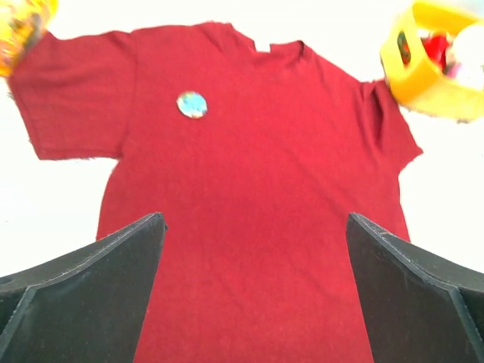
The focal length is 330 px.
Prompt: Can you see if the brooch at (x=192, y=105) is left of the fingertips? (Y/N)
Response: Y

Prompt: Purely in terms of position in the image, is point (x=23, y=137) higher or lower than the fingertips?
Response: higher

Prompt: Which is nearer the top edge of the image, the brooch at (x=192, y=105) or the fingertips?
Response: the brooch at (x=192, y=105)

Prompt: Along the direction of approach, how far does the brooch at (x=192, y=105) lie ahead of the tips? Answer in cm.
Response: 32.6

